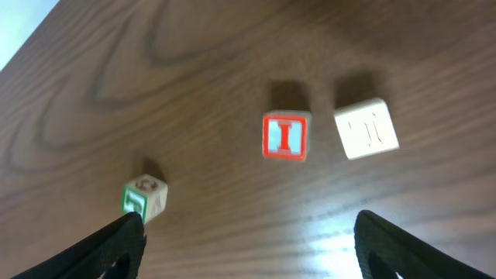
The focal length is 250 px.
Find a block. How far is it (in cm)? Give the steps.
Position in the image: (145, 190)
Edges: (124, 187), (164, 207)
Size in the image = √((164 − 124)² + (207 − 187)²) = 45 px
True size ≈ 4.3 cm
Depth = focal length × true size / size in the image = 250 × 4.3 / 45 = 23.9 cm
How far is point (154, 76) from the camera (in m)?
0.232
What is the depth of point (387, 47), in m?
0.165
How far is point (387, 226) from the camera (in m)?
0.078
